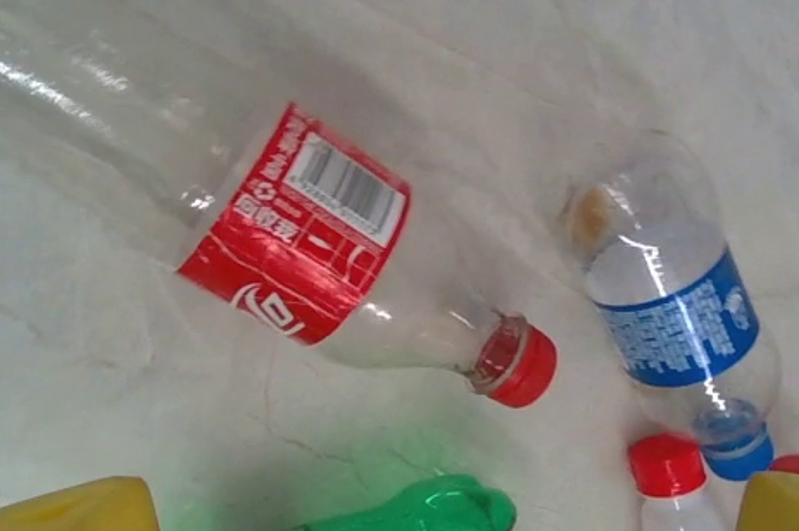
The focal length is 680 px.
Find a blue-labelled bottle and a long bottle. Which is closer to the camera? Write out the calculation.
Blue-labelled bottle: pixel (648, 243), depth ≈ 25.5 cm
Long bottle: pixel (30, 33), depth ≈ 20.4 cm
Comparison: 20.4 < 25.5
Closer: long bottle
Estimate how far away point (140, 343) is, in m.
0.223
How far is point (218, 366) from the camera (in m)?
0.234
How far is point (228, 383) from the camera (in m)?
0.235
